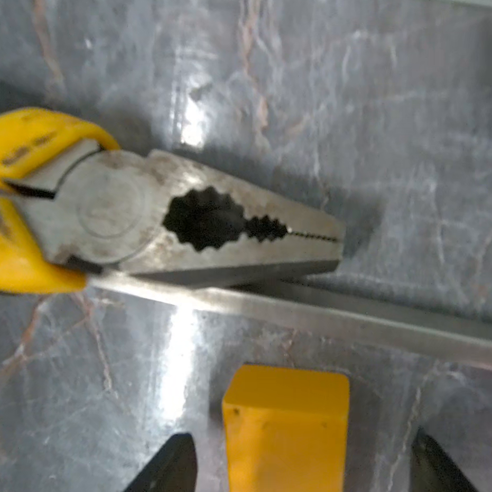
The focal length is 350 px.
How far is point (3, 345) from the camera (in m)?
0.105
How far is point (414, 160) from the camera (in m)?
0.073
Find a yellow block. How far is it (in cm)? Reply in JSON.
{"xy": [284, 406], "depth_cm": 8.1}
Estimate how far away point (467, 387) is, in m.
0.088
